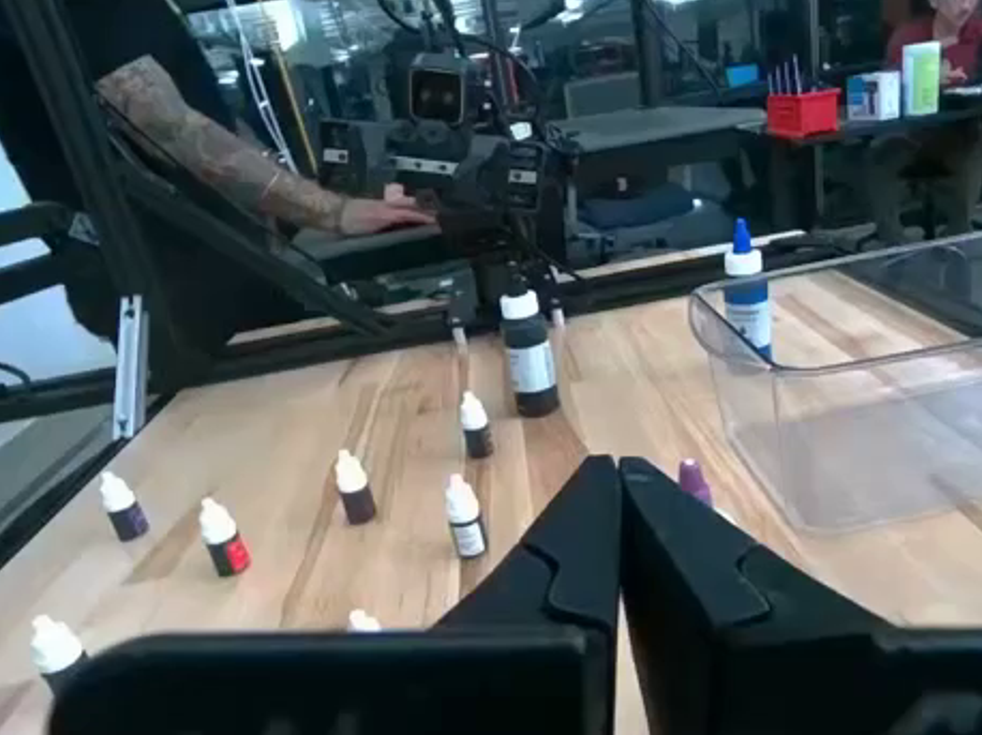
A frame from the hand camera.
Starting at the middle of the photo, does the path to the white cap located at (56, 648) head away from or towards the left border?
Towards

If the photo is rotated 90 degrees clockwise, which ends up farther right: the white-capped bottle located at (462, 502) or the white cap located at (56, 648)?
The white-capped bottle

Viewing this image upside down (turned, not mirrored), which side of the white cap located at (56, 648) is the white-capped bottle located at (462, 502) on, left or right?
Left

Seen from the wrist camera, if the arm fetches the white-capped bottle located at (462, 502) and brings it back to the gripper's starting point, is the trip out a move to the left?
Yes

